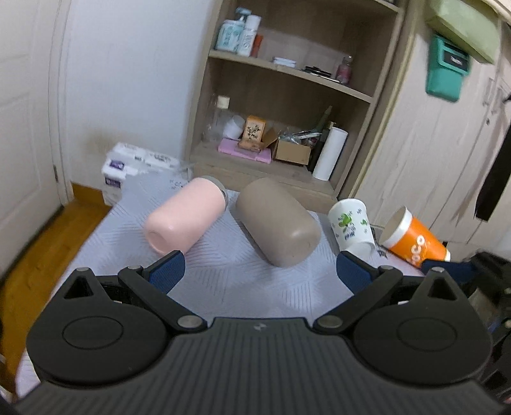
- After a vertical flip of this frame, where would the orange cup at (403, 235) appear: right or left?
= right
- Is the orange cup at (403, 235)'s pixel column index in the image higher than the plain grey-brown cup at (284, 231)'s?
= yes
- Someone named the side of the plain grey-brown cup at (284, 231) that the pink bottle at (178, 223) is on and got it wrong. Which side did they name, left or right?
= right
- If this photo were printed as a transparency, would the pink bottle at (178, 223) appear on the right or left when viewed face-down?
= right
